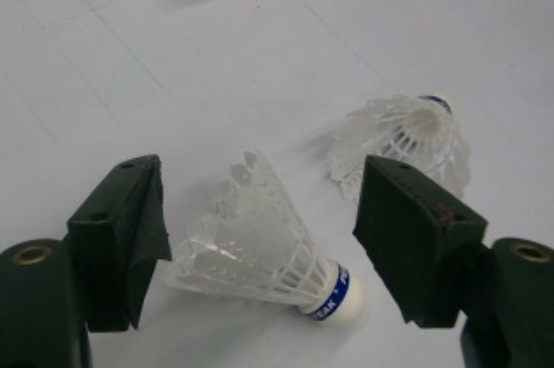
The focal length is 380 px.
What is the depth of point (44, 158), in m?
0.176
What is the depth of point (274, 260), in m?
0.132
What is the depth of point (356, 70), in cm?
23.7
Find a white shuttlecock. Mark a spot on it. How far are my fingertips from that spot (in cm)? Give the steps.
Where the fingertips would meet: at (259, 192), depth: about 10.8 cm
White shuttlecock: at (404, 128), depth: about 21.5 cm
Forward = object depth - fingertip depth = 21.5 - 10.8 = 10.7 cm
Right of the fingertips: about 8.7 cm
Down from the fingertips: about -4.1 cm
Distance = sqrt(forward^2 + right^2 + down^2) = sqrt(10.7^2 + 8.7^2 + (-4.1)^2) = 14.4 cm
